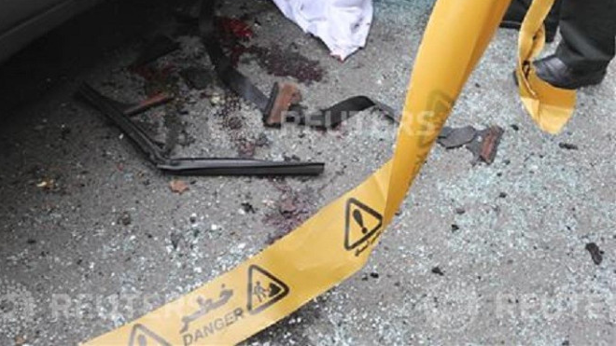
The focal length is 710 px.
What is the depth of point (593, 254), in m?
2.061
